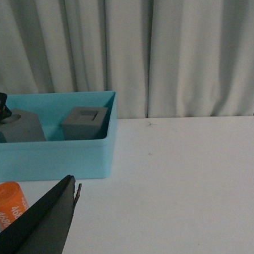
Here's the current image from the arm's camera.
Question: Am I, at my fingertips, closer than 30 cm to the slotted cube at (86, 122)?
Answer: nope

